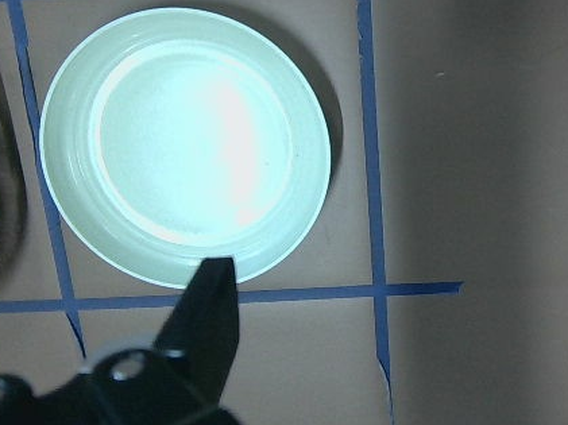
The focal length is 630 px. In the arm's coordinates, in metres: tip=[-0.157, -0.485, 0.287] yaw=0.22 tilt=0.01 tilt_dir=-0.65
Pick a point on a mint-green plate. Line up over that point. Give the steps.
Mint-green plate: pixel (184, 138)
Spot straight below the gripper: (401, 88)
Gap right in the picture ≈ -0.154 m
Gap up in the picture ≈ -0.033 m
Picture right, in the arm's axes = (cos(yaw), sin(yaw)) = (cos(0.22), sin(0.22)) = (0.976, 0.218)
Picture up, in the arm's axes = (-sin(yaw), cos(yaw)) = (-0.218, 0.976)
Move = gap right * picture right + gap up * picture up = -0.154 * (0.976, 0.218) + (-0.033) * (-0.218, 0.976) = (-0.143, -0.066) m
New position = tip + move = (-0.157, -0.485) + (-0.143, -0.066) = (-0.300, -0.551) m
Length of the move = sqrt((-0.143)^2 + (-0.066)^2) = 0.157 m
Already lined up (within 0.02 m)? 0.157 >= 0.02, so no
